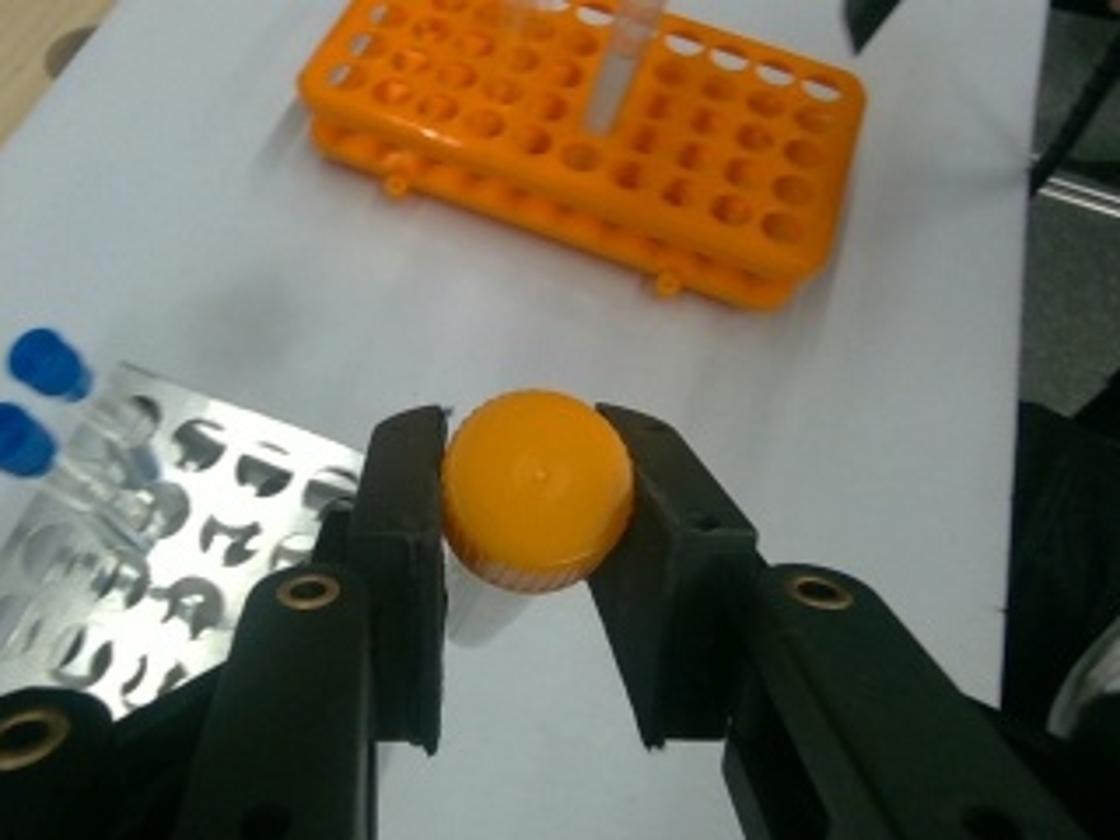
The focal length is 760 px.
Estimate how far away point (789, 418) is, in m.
0.335
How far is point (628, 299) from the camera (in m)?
0.356
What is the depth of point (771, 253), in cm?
31.0
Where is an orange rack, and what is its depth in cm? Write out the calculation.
Location: (446, 82)
Edge pixels: (327, 40), (839, 210)
Span in pixels = √((839 - 327)² + (210 - 40)²) = 539 px
Physical span ≈ 24.0 cm
Distance from the camera = focal length · physical span / span in pixels = 760 · 24.0 / 539 = 33.8 cm
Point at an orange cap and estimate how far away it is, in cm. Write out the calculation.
Location: (537, 470)
Edge pixels: (537, 393), (537, 589)
Span in pixels = 589 - 393 = 196 px
Physical span ≈ 2.3 cm
Distance from the camera = focal length · physical span / span in pixels = 760 · 2.3 / 196 = 8.9 cm
